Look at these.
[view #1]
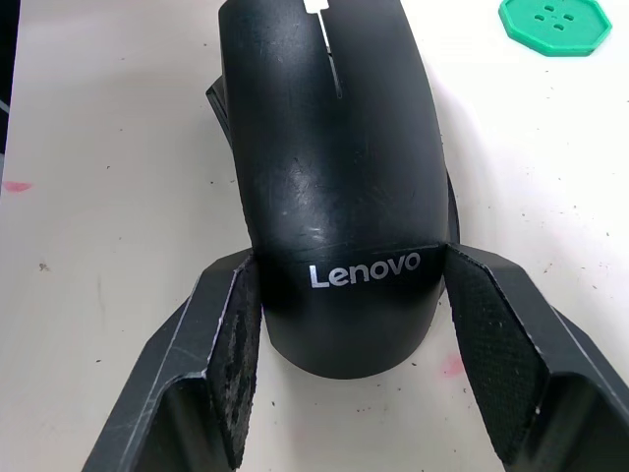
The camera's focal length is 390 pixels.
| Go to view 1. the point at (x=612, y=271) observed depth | 120 mm. |
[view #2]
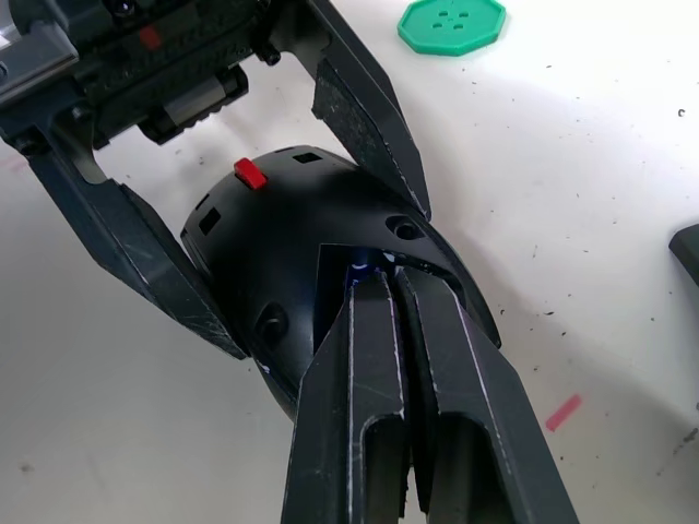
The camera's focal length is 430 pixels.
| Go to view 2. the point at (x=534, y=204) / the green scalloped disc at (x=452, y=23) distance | 101 mm. |
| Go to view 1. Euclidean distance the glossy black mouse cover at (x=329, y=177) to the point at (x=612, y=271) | 99 mm. |
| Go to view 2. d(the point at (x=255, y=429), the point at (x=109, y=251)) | 58 mm. |
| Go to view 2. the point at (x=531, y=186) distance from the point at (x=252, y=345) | 99 mm. |
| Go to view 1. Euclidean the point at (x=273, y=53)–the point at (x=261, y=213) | 42 mm. |
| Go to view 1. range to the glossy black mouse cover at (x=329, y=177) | 88 mm. |
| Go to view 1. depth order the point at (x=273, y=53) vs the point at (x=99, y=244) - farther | The point at (x=99, y=244). |
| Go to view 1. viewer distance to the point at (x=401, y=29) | 107 mm. |
